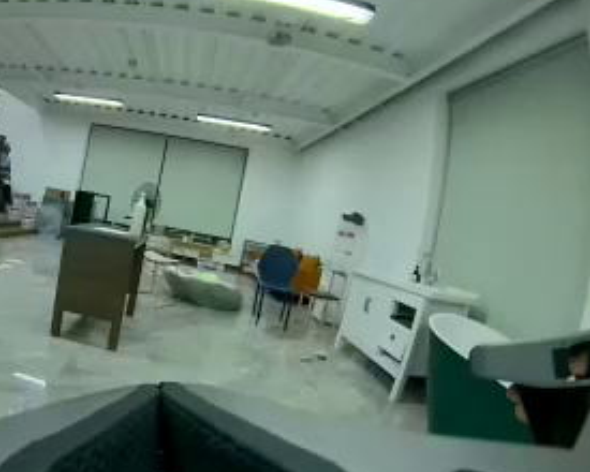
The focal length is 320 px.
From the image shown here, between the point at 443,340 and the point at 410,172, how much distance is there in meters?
2.230

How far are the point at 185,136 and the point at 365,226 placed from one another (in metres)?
3.060

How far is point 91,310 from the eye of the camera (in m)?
1.702

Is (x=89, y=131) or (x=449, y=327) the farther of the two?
(x=89, y=131)

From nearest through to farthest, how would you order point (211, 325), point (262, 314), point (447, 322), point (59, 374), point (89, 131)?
point (59, 374) < point (447, 322) < point (211, 325) < point (262, 314) < point (89, 131)

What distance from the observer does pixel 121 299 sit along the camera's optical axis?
1.768 metres

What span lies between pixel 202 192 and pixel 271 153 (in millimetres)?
1318

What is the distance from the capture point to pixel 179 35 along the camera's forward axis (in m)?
3.089

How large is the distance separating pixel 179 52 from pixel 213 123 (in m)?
1.614

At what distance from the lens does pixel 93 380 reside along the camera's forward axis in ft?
4.469

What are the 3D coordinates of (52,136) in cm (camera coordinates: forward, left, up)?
(407.3, 378.5, 170.1)

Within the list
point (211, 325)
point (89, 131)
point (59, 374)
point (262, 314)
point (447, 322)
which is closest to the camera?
point (59, 374)

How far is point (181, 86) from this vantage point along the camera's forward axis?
4.438 metres

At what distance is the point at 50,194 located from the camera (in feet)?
13.643

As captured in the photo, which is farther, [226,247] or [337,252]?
[226,247]

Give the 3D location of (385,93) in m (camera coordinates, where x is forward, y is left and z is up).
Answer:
(3.858, -1.133, 1.639)

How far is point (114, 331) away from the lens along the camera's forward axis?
1.766 m

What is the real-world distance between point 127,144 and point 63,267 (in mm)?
3663

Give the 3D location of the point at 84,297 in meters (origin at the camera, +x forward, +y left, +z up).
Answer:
(1.682, 1.264, -0.400)

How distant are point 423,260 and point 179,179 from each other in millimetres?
3704

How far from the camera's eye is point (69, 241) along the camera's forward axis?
162.7 centimetres

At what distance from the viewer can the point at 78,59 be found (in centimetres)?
344.7
